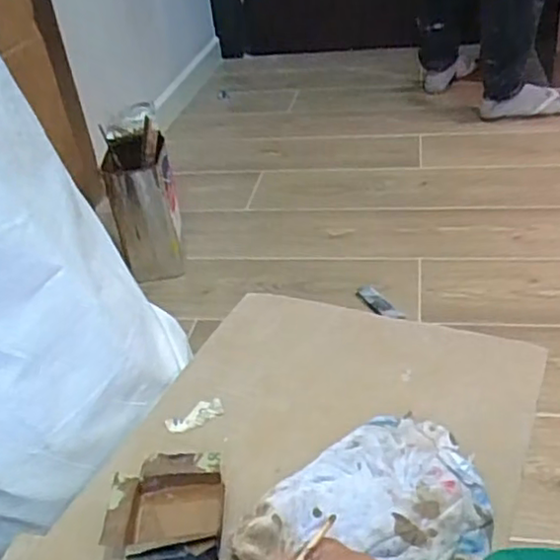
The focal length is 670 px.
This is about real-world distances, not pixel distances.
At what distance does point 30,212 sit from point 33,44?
635 mm

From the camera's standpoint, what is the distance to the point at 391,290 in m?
1.217

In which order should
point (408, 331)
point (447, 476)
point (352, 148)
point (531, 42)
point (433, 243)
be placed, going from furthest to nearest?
point (531, 42)
point (352, 148)
point (433, 243)
point (408, 331)
point (447, 476)

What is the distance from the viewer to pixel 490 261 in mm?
1285

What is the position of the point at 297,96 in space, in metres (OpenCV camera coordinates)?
(0.057, -0.584, 2.122)

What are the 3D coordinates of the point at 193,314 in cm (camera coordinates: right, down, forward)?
(-15.8, 6.3, 122.6)

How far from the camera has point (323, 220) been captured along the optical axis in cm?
145.0

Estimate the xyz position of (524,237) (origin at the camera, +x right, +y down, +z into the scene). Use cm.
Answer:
(49.7, -8.6, 134.5)

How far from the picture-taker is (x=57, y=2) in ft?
6.128

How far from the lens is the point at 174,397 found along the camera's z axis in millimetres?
571

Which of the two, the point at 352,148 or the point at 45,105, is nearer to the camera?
the point at 45,105

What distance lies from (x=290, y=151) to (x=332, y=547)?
1.489 meters

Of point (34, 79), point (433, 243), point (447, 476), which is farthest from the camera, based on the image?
point (433, 243)

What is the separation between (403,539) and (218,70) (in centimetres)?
201.8

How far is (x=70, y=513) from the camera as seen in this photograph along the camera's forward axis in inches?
19.66

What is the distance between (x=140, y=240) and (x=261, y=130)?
2.357 feet

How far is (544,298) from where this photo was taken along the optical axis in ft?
3.847

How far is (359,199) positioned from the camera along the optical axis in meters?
1.535

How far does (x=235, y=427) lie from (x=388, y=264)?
2.597 feet

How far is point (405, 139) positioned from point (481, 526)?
150.1cm

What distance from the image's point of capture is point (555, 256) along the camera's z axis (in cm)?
127.6

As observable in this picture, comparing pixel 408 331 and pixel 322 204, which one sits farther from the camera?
pixel 322 204

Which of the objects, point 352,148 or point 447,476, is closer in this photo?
point 447,476
